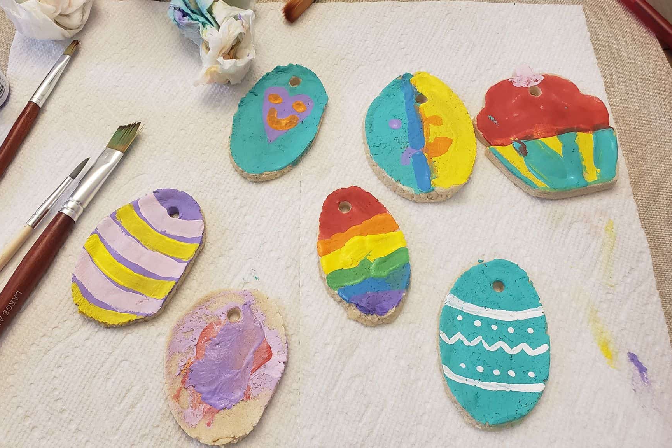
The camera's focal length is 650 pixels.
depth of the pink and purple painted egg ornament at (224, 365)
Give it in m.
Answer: 0.30 m.
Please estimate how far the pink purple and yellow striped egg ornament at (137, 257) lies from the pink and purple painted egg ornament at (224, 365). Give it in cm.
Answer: 7 cm.
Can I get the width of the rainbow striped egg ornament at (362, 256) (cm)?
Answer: 4 cm.
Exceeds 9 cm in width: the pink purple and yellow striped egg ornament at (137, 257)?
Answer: No.
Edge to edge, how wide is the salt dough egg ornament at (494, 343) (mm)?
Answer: 51 mm.
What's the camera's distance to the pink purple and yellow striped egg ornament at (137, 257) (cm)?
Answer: 32 cm.
